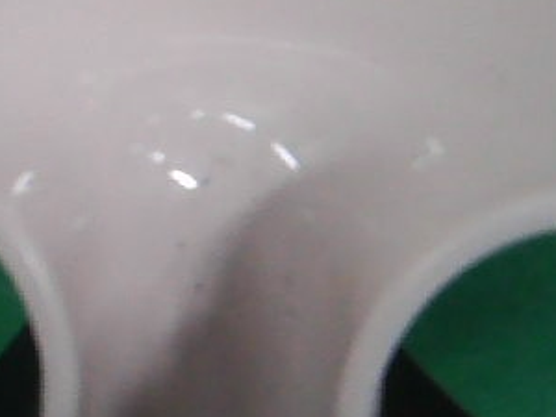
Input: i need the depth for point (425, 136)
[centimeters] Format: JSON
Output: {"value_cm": 11.2}
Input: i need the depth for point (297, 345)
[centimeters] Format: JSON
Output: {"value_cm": 9.6}
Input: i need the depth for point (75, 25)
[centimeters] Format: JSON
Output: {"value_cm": 11.2}
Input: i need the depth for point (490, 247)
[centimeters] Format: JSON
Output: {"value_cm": 13.9}
